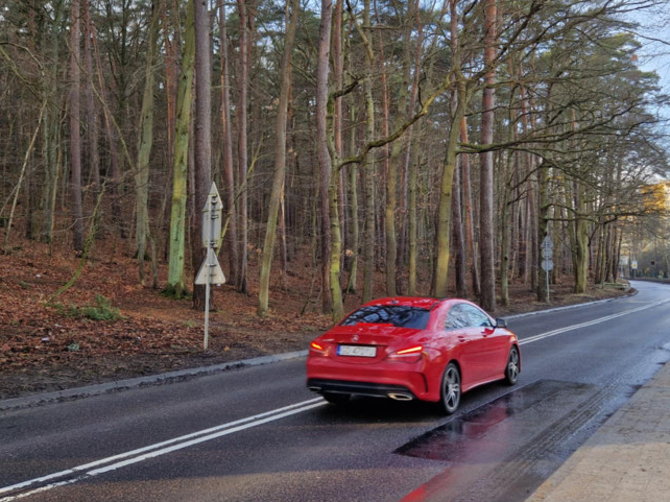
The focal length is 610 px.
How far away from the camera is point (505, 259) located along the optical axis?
28.4 meters

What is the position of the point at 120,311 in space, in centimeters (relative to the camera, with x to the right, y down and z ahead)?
(-550, 154, 1623)

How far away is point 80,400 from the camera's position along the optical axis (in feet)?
29.1

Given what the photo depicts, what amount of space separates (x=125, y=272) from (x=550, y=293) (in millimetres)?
24315

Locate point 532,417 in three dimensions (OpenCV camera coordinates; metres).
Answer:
(2.54, 2.13, 7.69)

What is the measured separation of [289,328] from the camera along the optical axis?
17076mm

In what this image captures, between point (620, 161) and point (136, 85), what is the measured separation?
24.6m

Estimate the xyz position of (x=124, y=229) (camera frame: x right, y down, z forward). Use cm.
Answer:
(-1157, -127, 3455)

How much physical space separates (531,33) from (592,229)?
33.6 m

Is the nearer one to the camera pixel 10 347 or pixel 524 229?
pixel 10 347

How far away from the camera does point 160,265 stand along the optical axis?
30.3 meters

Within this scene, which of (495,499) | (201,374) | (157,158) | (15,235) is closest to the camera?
(495,499)

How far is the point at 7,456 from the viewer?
6.16 metres

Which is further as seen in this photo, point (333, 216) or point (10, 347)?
point (333, 216)

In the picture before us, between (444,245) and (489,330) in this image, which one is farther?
(444,245)

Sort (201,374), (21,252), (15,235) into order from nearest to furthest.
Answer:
(201,374), (21,252), (15,235)

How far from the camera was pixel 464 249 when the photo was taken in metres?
27.1

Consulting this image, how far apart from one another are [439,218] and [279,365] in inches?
363

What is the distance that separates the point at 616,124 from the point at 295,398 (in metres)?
12.0

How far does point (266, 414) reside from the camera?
25.6ft

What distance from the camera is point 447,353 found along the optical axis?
788 cm

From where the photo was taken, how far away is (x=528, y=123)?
28.5 m

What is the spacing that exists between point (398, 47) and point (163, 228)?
20.3m
